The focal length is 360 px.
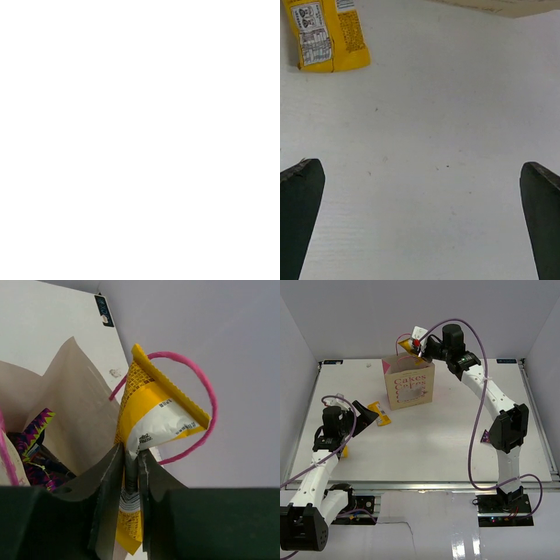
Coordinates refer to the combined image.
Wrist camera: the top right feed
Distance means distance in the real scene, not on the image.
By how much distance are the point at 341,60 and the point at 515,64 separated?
250 millimetres

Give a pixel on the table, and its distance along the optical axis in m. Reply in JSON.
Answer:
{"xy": [421, 180], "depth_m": 0.355}

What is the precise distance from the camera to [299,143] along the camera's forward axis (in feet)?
0.894

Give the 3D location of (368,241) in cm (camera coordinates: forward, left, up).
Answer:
(31.9, 4.5, -8.9)

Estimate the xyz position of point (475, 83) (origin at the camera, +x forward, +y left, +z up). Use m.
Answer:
(0.399, -0.061, 0.063)

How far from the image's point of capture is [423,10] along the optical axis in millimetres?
344

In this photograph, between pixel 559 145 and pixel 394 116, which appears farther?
pixel 559 145

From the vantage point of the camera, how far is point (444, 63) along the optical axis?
14.45 inches

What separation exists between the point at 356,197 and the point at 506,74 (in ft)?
0.792

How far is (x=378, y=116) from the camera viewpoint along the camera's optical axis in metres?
0.318

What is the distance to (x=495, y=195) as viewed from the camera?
43.5 centimetres

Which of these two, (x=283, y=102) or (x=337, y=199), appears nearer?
(x=283, y=102)

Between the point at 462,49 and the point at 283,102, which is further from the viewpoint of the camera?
the point at 462,49

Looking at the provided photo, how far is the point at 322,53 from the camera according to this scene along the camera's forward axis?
0.862 ft

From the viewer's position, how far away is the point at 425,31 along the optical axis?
0.347 metres

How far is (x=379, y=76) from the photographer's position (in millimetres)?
316

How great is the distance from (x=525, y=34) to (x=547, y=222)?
0.394 metres

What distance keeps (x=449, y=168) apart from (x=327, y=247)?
148 millimetres
